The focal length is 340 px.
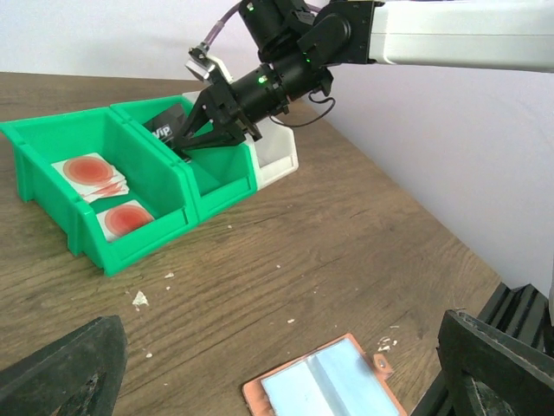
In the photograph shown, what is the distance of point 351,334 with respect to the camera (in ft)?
1.353

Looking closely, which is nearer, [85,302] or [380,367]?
[85,302]

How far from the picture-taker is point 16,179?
14.00 inches

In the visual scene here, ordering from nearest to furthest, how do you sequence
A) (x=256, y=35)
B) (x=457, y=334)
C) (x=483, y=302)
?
(x=457, y=334)
(x=256, y=35)
(x=483, y=302)

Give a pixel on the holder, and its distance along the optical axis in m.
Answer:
(338, 380), 0.356 m

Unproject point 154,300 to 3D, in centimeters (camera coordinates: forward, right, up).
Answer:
(34.8, -13.0, -9.2)

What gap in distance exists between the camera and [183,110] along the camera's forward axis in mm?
486

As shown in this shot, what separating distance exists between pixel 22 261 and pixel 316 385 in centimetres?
31.4

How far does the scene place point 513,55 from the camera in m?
0.288

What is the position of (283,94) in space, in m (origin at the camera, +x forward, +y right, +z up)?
(0.404, 0.004, 0.138)

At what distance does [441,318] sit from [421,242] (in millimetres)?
166

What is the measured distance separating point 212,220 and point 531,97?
0.612 metres

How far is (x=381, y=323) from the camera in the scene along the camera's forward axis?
0.448 m

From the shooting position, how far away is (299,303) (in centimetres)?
41.9

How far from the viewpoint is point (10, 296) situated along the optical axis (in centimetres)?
29.8

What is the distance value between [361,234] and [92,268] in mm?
401

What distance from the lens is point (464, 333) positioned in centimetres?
8.1

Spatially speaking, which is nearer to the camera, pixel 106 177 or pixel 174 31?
pixel 106 177
